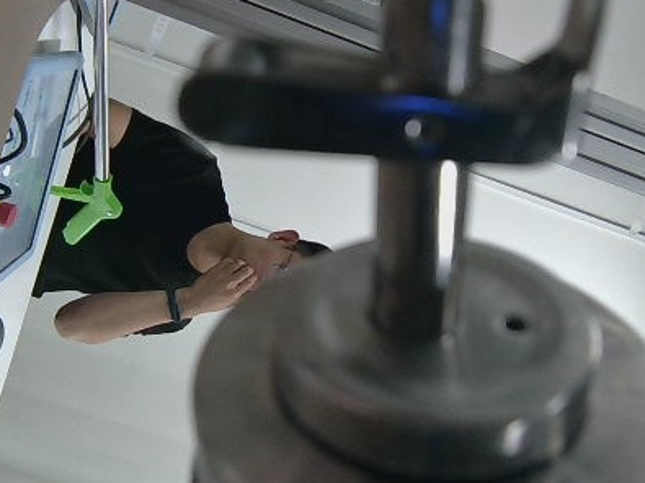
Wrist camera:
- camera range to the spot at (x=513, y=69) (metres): 0.136
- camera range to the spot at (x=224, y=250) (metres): 1.629
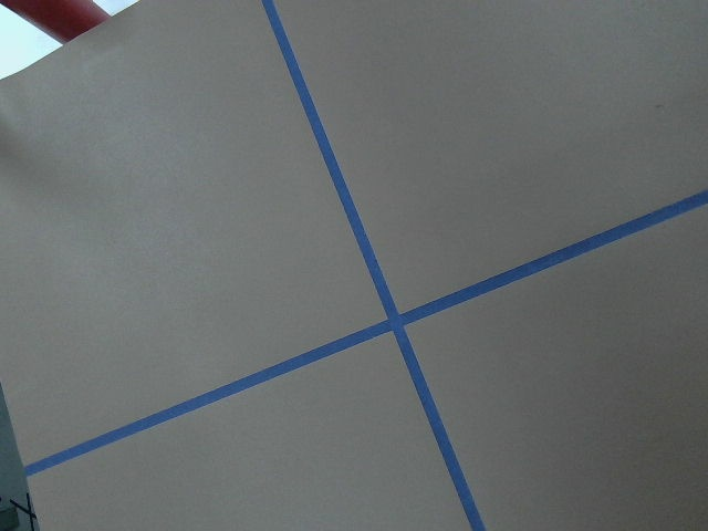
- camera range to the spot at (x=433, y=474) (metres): 0.419
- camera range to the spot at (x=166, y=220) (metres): 0.493
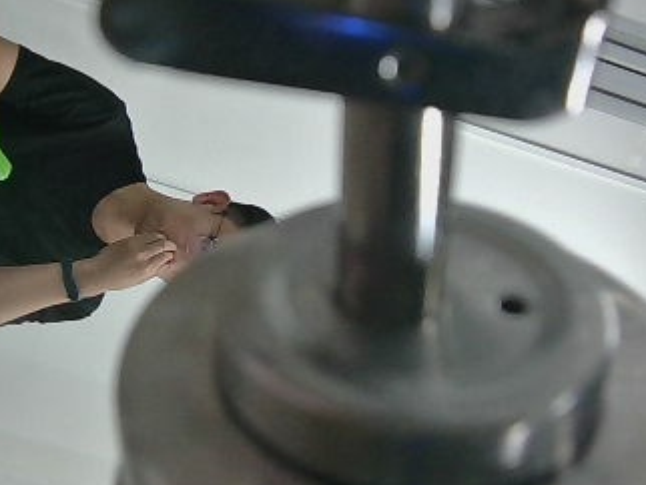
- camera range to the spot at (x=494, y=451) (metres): 0.126
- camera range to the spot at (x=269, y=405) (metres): 0.132
